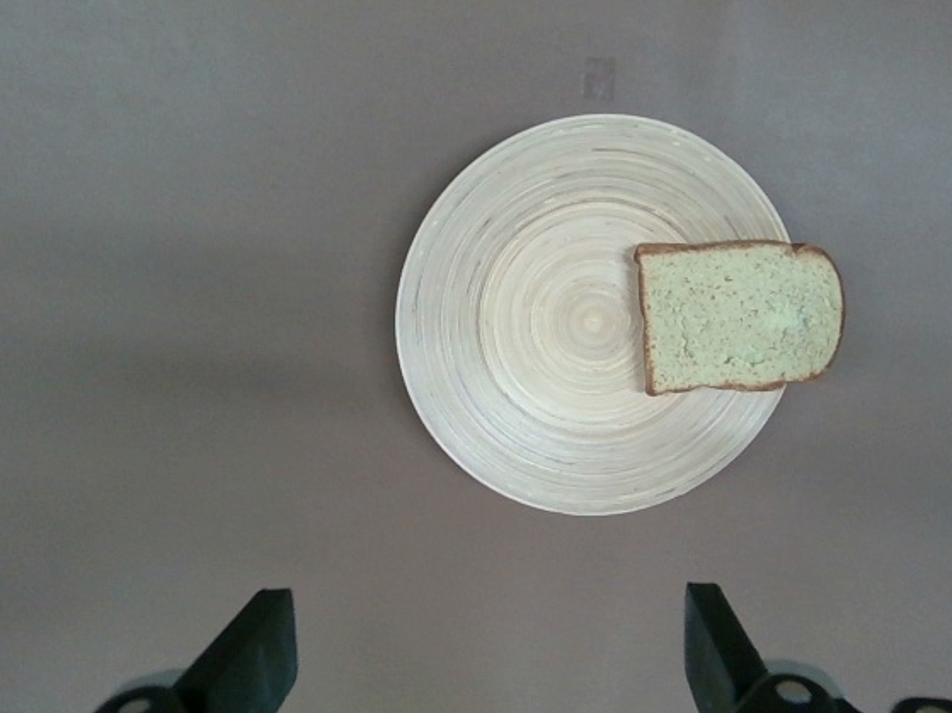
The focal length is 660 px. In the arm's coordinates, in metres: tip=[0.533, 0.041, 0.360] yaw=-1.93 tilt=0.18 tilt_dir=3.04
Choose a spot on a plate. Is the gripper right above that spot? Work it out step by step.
Plate: at (520, 325)
Where the gripper would land: (499, 312)
Error right in the image ≈ 0.015 m
Error up in the image ≈ -0.011 m
Image right, in the arm's axes = (cos(yaw), sin(yaw)) = (cos(-1.93), sin(-1.93)) = (-0.352, -0.936)
Image up, in the arm's axes = (-sin(yaw), cos(yaw)) = (0.936, -0.352)
Move = error right × image right + error up × image up = 0.015 × (-0.352, -0.936) + (-0.011) × (0.936, -0.352) = (-0.016, -0.010) m
New position = tip + move = (0.533, 0.041) + (-0.016, -0.010) = (0.517, 0.031) m
Length of the move = √((-0.016)² + (-0.010)²) = 0.019 m
Lined up (within 0.02 m)? 0.019 < 0.02, so yes
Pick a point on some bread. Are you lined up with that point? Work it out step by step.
Bread: at (743, 315)
Where the gripper would land: (499, 312)
Error right in the image ≈ 0.176 m
Error up in the image ≈ 0.001 m
Image right, in the arm's axes = (cos(yaw), sin(yaw)) = (cos(-1.93), sin(-1.93)) = (-0.352, -0.936)
Image up, in the arm's axes = (-sin(yaw), cos(yaw)) = (0.936, -0.352)
Move = error right × image right + error up × image up = 0.176 × (-0.352, -0.936) + 0.001 × (0.936, -0.352) = (-0.061, -0.165) m
New position = tip + move = (0.533, 0.041) + (-0.061, -0.165) = (0.472, -0.124) m
Length of the move = √((-0.061)² + (-0.165)²) = 0.176 m
Lined up (within 0.02 m)? 0.176 ≥ 0.02, so no
